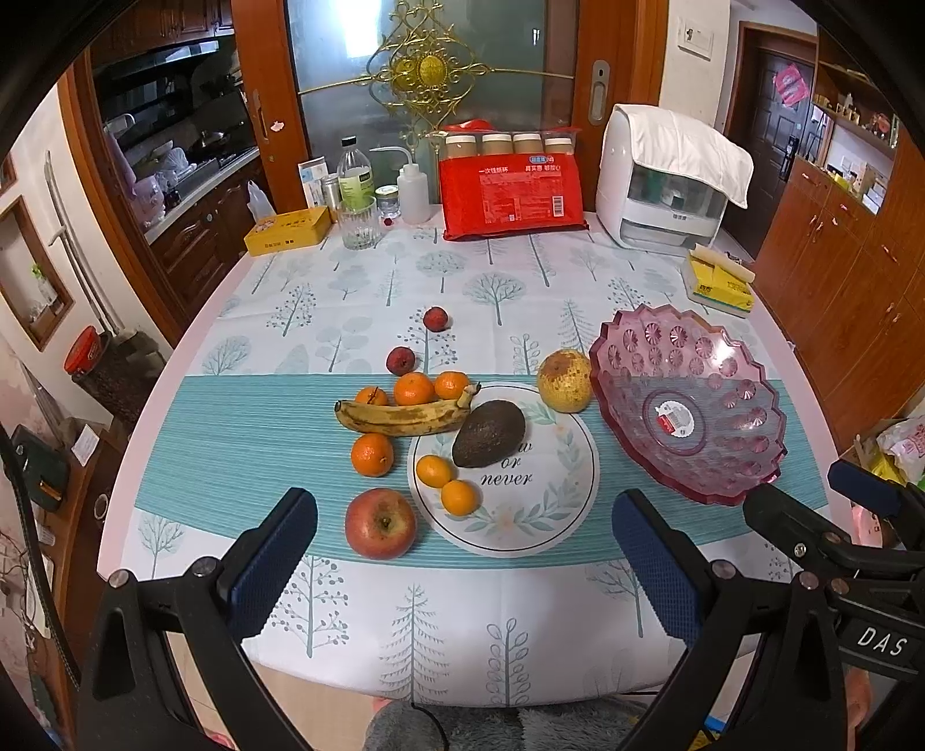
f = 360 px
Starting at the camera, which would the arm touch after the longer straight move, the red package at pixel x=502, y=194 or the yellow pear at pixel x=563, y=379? the red package
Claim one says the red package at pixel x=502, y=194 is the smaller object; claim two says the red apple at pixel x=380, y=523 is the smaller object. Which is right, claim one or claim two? claim two
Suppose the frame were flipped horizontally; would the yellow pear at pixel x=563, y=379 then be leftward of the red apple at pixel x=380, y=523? yes
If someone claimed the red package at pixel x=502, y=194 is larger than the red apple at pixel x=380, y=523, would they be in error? no
